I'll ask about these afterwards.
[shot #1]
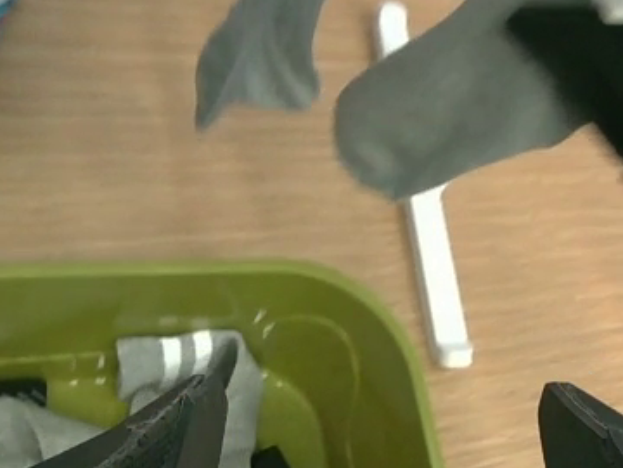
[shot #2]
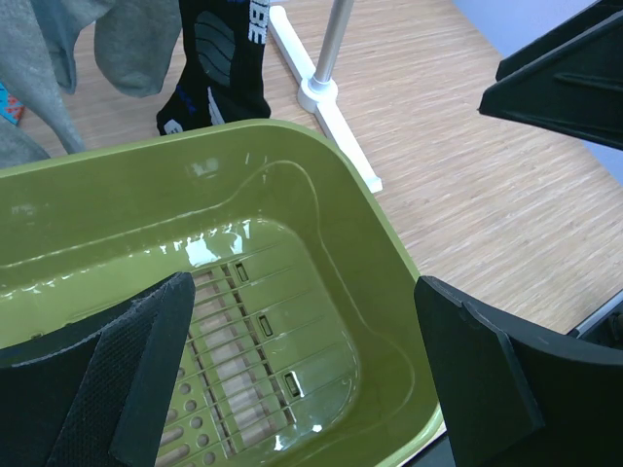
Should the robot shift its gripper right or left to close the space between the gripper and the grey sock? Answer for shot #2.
left
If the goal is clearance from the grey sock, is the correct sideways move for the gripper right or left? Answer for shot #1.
left
